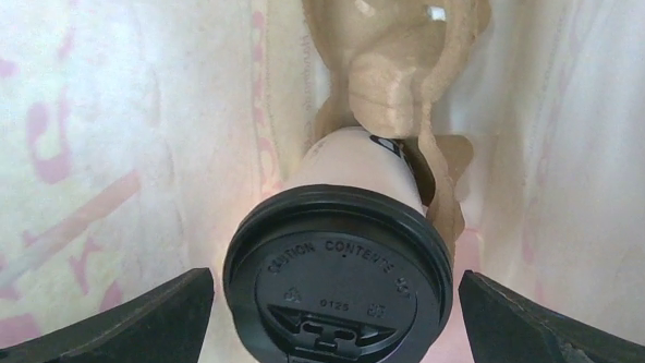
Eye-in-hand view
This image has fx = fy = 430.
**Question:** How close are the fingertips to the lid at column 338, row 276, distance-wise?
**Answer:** 0.7 centimeters

